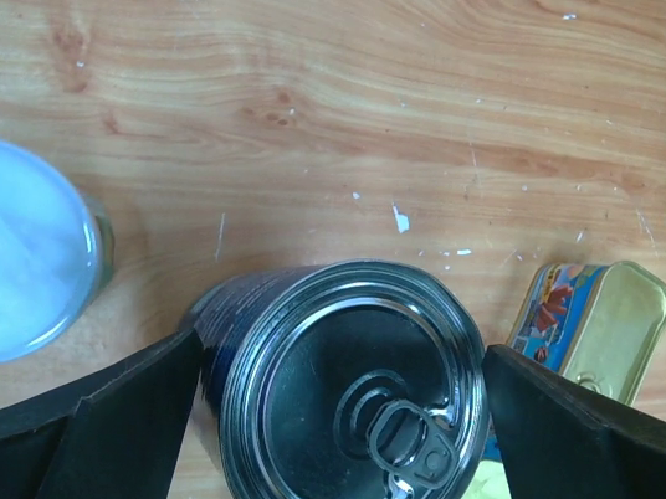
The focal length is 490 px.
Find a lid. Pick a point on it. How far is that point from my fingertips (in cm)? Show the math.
Where the fingertips would meet: at (340, 350), depth ~ 14.9 cm
Lid: at (16, 229), depth ~ 14.2 cm
Forward = object depth - fingertip depth = 14.2 - 14.9 = -0.7 cm
Right of the fingertips ~ -9.6 cm
Down from the fingertips ~ -3.7 cm
Distance = sqrt(forward**2 + right**2 + down**2) = sqrt((-0.7)**2 + (-9.6)**2 + (-3.7)**2) = 10.3 cm
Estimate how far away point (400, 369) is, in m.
0.135
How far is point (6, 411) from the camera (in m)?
0.085
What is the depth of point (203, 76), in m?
0.219
